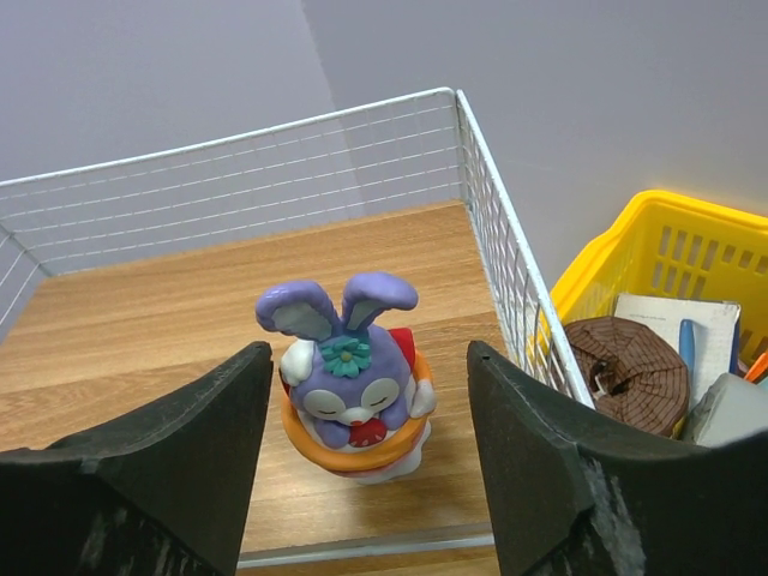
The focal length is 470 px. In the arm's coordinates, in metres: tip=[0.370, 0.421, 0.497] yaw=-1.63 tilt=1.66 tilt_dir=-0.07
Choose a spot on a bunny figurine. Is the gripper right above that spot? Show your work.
Bunny figurine: pixel (358, 402)
Spot straight below the gripper: (400, 444)
Gap right in the picture ≈ -0.002 m
Gap up in the picture ≈ -0.018 m (measured in the arm's xy plane; from this camera angle, the point appears above the landing spot)
Picture right, in the arm's axes = (cos(yaw), sin(yaw)) = (cos(-1.63), sin(-1.63)) = (-0.059, -0.998)
Picture up, in the arm's axes = (-sin(yaw), cos(yaw)) = (0.998, -0.059)
Move = gap right × picture right + gap up × picture up = -0.002 × (-0.059, -0.998) + (-0.018) × (0.998, -0.059) = (-0.018, 0.003) m
Target = tip + move = (0.370, 0.421) + (-0.018, 0.003) = (0.352, 0.424) m
Length of the move = √((-0.018)² + 0.003²) = 0.018 m
Lined up (within 0.02 m)? 0.018 < 0.02, so yes
